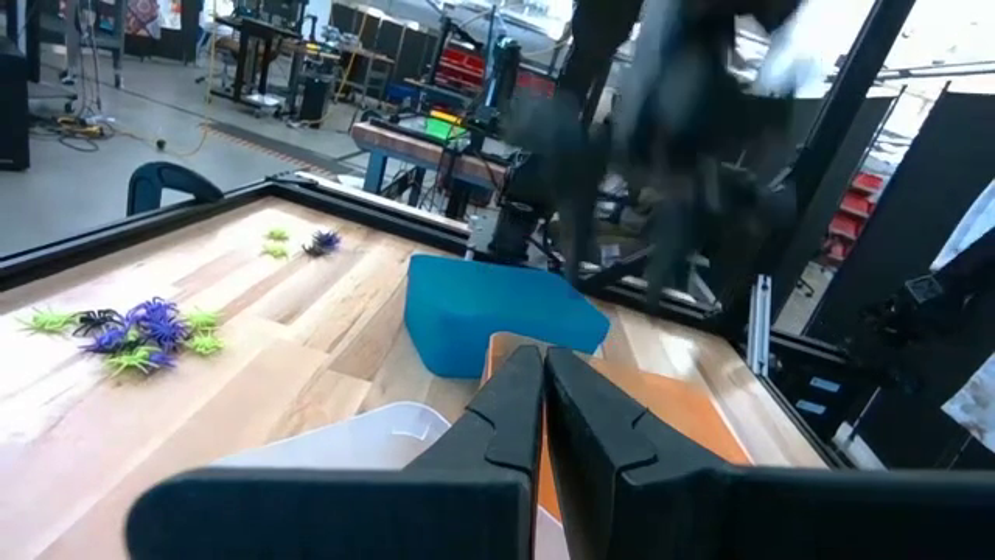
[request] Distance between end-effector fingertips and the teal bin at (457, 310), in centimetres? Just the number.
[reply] 32.1
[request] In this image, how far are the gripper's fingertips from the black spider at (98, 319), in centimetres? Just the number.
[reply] 40.5
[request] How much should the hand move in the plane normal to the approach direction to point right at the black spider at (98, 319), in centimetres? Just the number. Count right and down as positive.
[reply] -31.0, 9.6
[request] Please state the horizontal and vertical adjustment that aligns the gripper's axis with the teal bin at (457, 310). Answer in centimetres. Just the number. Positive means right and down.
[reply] -4.8, 11.1
